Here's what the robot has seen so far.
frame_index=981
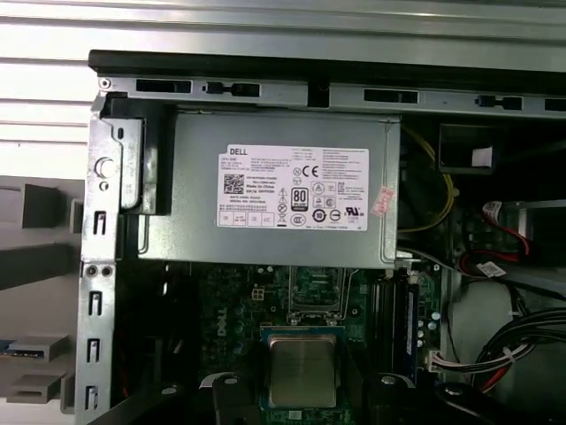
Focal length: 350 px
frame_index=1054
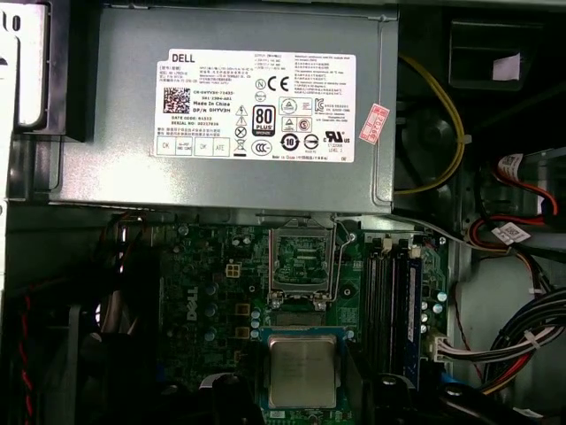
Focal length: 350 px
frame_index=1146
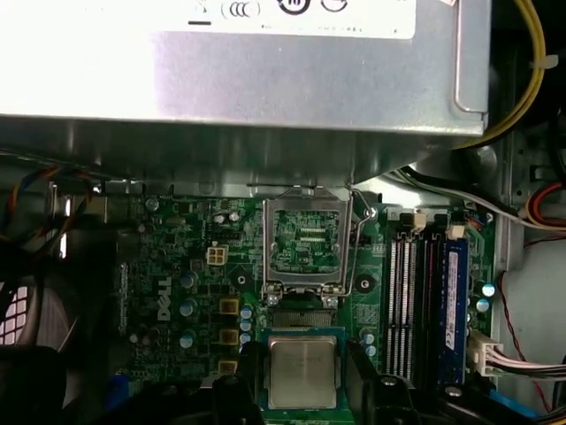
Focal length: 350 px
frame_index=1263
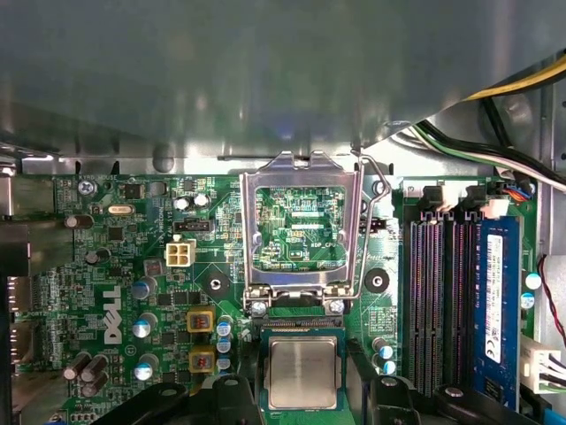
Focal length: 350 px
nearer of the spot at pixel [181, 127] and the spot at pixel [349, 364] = spot at pixel [181, 127]
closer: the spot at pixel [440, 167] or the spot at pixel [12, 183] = spot at pixel [12, 183]
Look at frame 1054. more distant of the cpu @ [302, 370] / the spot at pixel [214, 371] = spot at pixel [214, 371]
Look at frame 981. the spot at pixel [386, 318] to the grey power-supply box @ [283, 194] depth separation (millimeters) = 137
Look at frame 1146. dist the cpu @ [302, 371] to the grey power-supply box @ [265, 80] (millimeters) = 124
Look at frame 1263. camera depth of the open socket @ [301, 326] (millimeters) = 155
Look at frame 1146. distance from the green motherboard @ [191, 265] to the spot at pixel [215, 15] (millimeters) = 159
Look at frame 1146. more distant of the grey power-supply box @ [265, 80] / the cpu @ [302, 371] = cpu
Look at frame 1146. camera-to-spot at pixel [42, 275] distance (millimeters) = 129
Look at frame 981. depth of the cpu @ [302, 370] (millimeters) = 149
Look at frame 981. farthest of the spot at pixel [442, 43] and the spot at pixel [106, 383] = spot at pixel [442, 43]
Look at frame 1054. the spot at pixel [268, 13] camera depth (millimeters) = 135
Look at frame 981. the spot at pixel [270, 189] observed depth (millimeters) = 180
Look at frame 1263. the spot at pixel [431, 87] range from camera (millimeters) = 66
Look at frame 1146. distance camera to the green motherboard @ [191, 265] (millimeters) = 208
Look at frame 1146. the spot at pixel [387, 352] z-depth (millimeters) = 213
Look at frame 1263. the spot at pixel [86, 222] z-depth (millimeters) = 151
